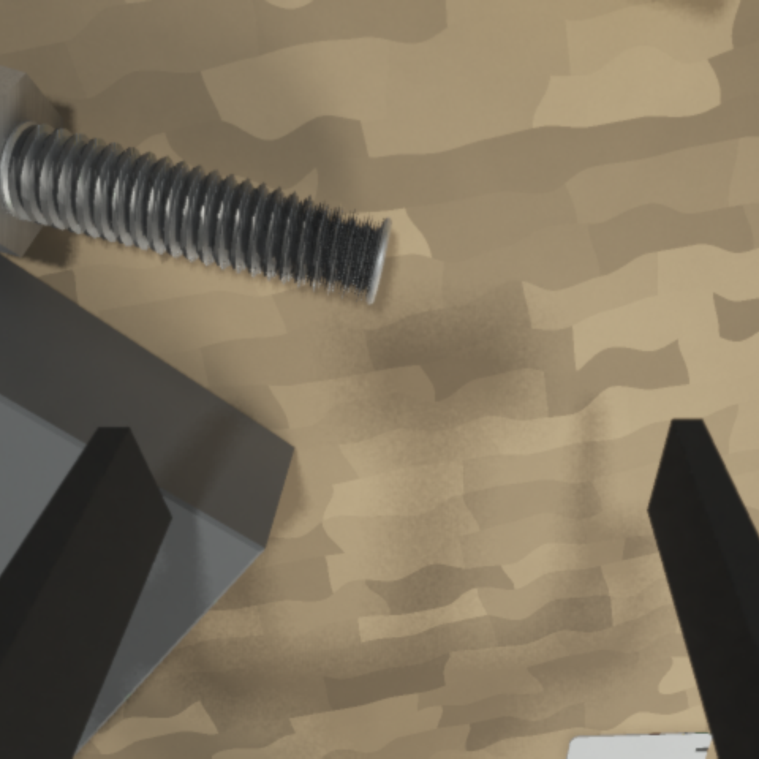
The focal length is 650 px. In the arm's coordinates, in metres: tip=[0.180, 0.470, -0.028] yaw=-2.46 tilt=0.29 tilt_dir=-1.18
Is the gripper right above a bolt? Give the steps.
Bolt: pixel (136, 195)
Going straight down, the gripper lands at: (403, 342)
Gap right in the picture ≈ -0.048 m
Gap up in the picture ≈ 0.042 m
Picture right, in the arm's axes = (cos(yaw), sin(yaw)) = (cos(-2.46), sin(-2.46)) = (-0.777, -0.630)
Picture up, in the arm's axes = (-sin(yaw), cos(yaw)) = (0.630, -0.777)
Move = gap right × picture right + gap up × picture up = -0.048 × (-0.777, -0.630) + 0.042 × (0.630, -0.777) = (0.064, -0.002) m
New position = tip + move = (0.180, 0.470) + (0.064, -0.002) = (0.244, 0.468) m
Distance to move = √(0.064² + (-0.002)²) = 0.064 m
Lined up (within 0.02 m)? 0.064 ≥ 0.02, so no
